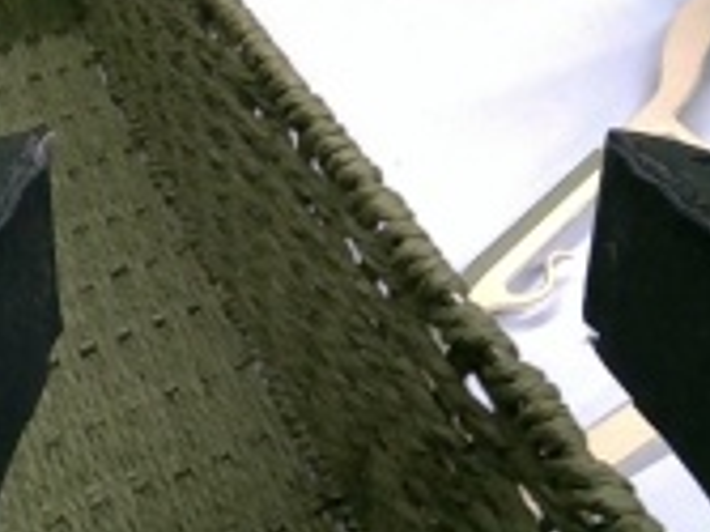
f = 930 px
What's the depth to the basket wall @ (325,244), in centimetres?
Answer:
19.5 cm
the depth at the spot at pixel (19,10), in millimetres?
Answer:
368 mm
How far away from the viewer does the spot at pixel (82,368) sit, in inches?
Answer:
10.8 in
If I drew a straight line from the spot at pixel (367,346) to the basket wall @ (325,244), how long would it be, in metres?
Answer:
0.023 m
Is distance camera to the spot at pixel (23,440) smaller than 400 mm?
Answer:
yes
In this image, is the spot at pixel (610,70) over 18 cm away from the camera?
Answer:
yes
